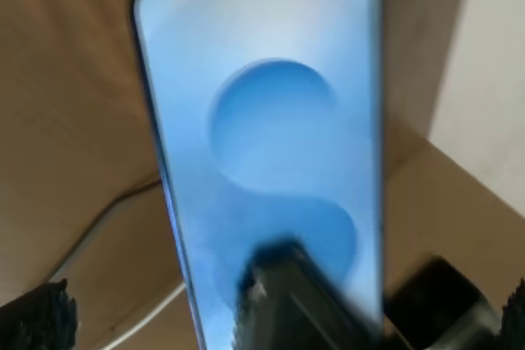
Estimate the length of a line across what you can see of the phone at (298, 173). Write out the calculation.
Actual size ≈ 7.6 cm
Endpoints: (165, 188), (382, 164)
Size in pixels = sqrt((382 - 165)^2 + (188 - 164)^2) = 218 px
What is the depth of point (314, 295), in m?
0.17
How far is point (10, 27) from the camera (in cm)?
19.6
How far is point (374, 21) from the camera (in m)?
0.15
